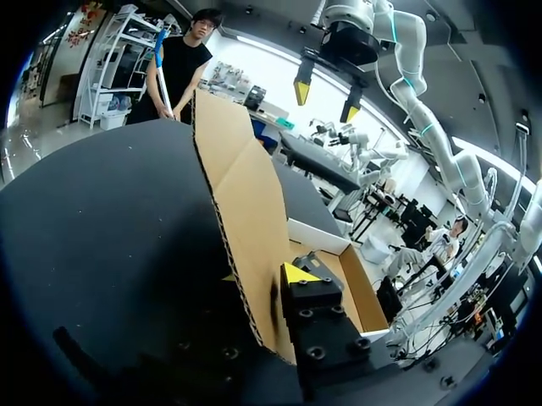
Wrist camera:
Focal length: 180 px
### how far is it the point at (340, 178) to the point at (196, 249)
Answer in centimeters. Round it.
About 138 centimeters apart.

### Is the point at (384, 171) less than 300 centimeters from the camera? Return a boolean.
true

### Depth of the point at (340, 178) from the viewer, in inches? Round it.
I'd say 55 inches.

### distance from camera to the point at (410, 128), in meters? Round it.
About 3.96 meters from the camera.

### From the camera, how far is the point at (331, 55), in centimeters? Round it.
The depth is 22 centimeters.

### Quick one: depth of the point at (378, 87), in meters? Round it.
Approximately 3.56 meters.

